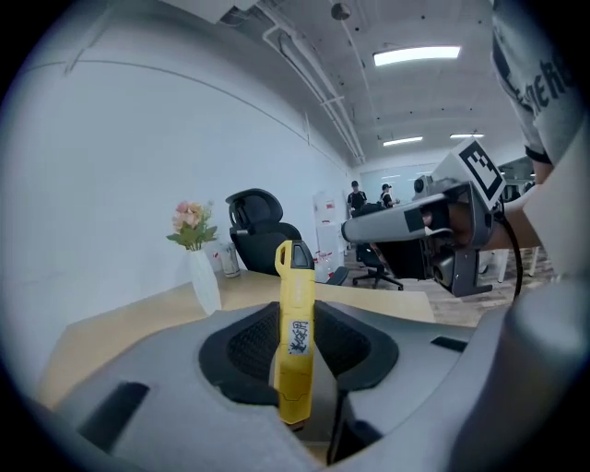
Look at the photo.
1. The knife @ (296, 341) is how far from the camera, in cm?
The camera is 9.1cm from the knife @ (296, 341).
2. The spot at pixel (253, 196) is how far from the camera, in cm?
The camera is 58.2cm from the spot at pixel (253, 196).
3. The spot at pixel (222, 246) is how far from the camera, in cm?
The camera is 65.3cm from the spot at pixel (222, 246).
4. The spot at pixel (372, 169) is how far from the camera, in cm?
The camera is 449.3cm from the spot at pixel (372, 169).
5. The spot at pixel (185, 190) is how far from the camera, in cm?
The camera is 65.3cm from the spot at pixel (185, 190).
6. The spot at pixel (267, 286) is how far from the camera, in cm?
The camera is 55.3cm from the spot at pixel (267, 286).
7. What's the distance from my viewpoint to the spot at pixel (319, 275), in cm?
150.8cm, roughly.
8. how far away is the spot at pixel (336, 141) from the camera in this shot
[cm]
I'd estimate 334.4cm.
